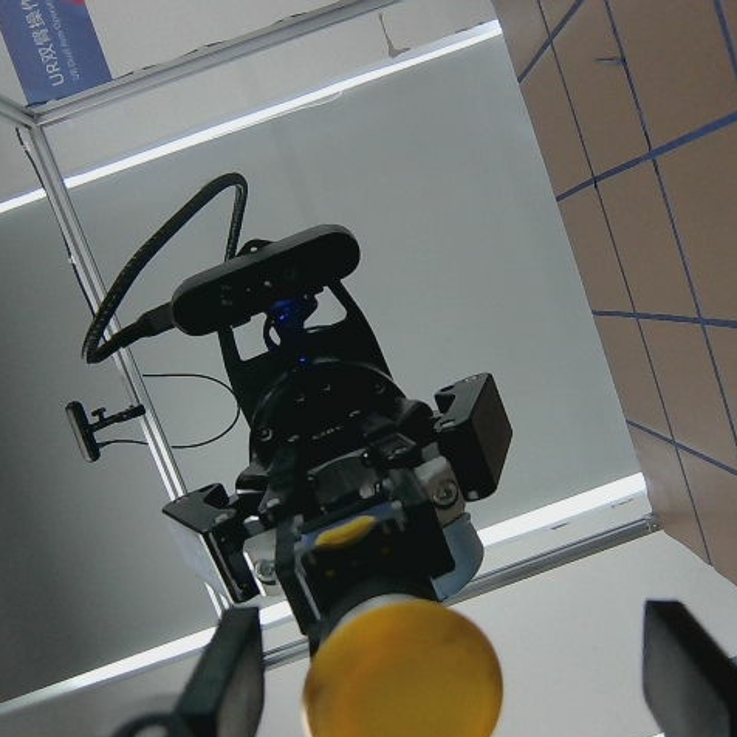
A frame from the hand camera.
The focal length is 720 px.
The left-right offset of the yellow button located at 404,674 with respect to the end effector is 1 cm to the left.
